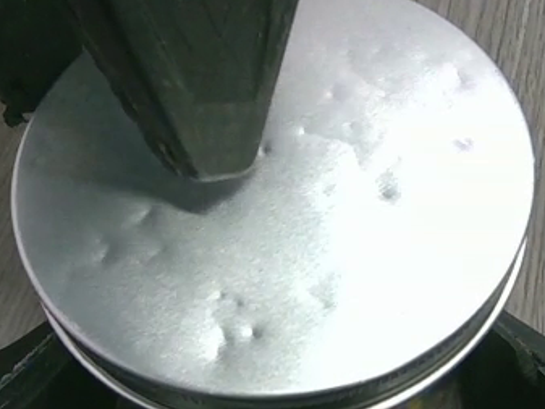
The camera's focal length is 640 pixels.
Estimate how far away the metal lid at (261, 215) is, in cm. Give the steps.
True span ~ 7.6 cm
Edge pixels: (40, 293), (525, 123)
Apparent span = sqrt((525 - 40)**2 + (293 - 123)**2) = 514 px
Distance = focal length * true span / apparent span = 640 * 7.6 / 514 = 9.5 cm
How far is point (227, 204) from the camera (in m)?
0.09
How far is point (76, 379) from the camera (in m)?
0.11
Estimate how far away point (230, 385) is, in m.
0.08
